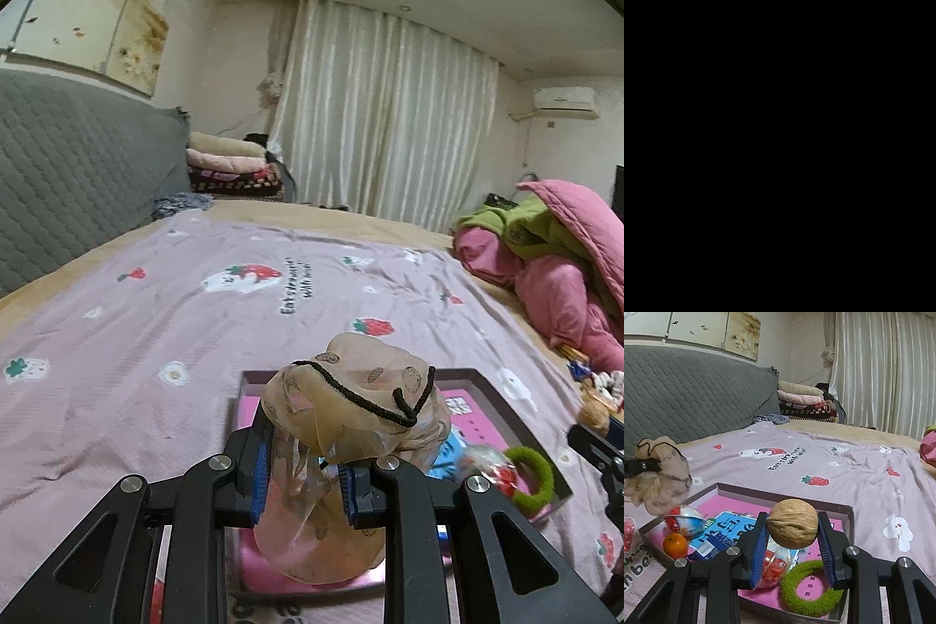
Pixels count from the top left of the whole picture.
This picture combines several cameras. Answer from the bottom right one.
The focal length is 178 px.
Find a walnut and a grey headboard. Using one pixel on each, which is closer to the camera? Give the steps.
Walnut: at (792, 523), depth: about 9.8 cm
Grey headboard: at (665, 396), depth: about 66.1 cm
Compare the depths: 9.8 < 66.1
Answer: walnut
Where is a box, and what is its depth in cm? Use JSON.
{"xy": [757, 504], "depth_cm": 35.8}
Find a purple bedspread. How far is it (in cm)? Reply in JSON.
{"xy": [868, 468], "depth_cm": 56.7}
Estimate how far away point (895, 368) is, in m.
2.002
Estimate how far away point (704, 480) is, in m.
0.428
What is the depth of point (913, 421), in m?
2.178
